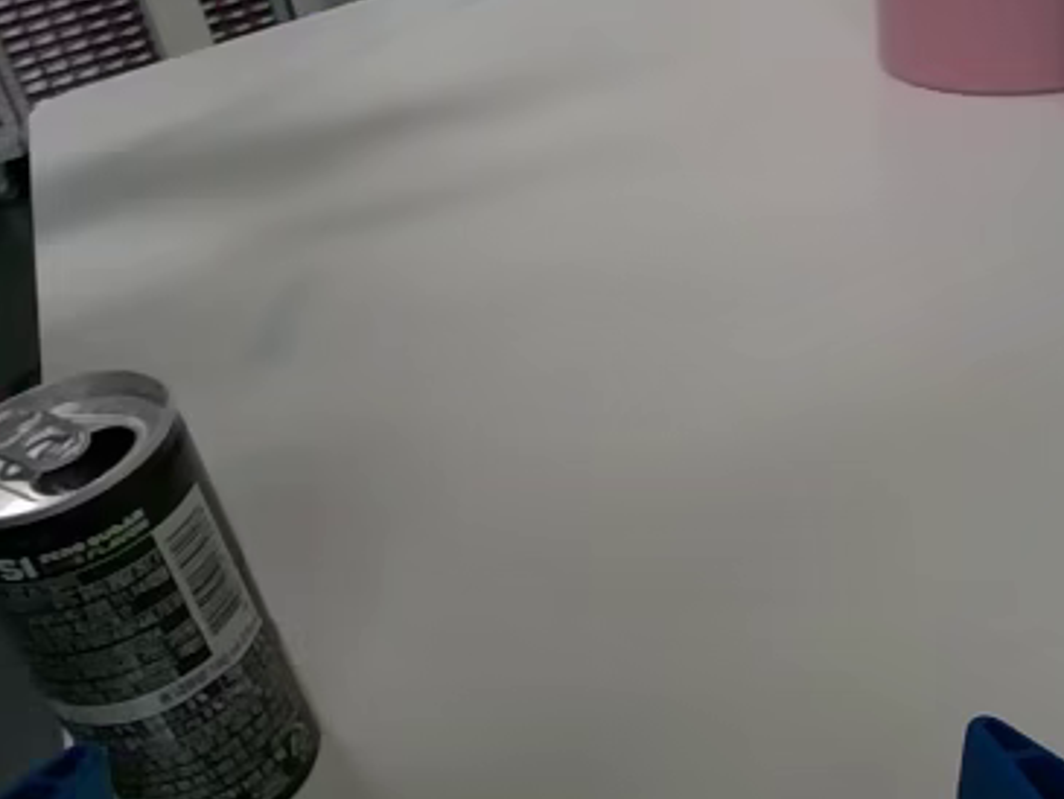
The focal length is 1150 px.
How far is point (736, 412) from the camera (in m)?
0.37
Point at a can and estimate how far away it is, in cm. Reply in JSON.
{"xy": [106, 543], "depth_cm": 21.9}
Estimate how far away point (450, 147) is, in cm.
62.9
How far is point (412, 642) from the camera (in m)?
0.31
